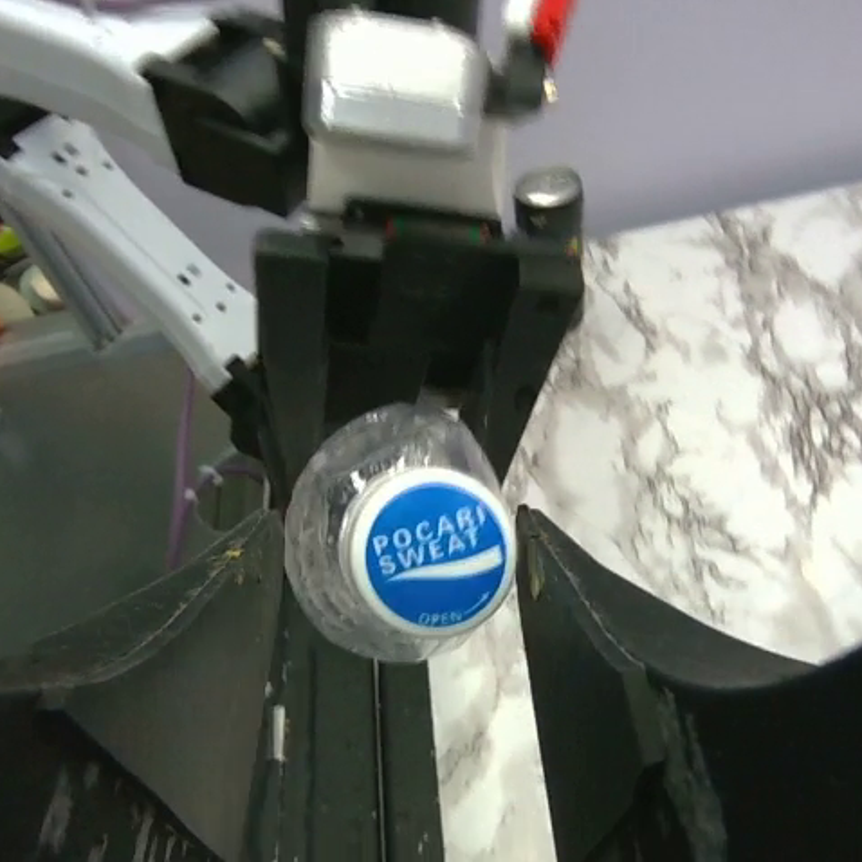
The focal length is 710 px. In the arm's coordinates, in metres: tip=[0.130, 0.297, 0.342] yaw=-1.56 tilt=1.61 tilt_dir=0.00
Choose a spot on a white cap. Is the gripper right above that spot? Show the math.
White cap: pixel (428, 532)
Where the gripper would land: (397, 526)
Gap right in the picture ≈ 0.011 m
Gap up in the picture ≈ -0.019 m
Picture right, in the arm's axes = (cos(yaw), sin(yaw)) = (cos(-1.56), sin(-1.56)) = (0.011, -1.000)
Picture up, in the arm's axes = (-sin(yaw), cos(yaw)) = (1.000, 0.011)
Move = gap right * picture right + gap up * picture up = 0.011 * (0.011, -1.000) + (-0.019) * (1.000, 0.011) = (-0.019, -0.011) m
Target = tip + move = (0.130, 0.297) + (-0.019, -0.011) = (0.111, 0.286) m
Length of the move = sqrt((-0.019)^2 + (-0.011)^2) = 0.022 m
Lined up (within 0.02 m)? 0.022 >= 0.02, so no
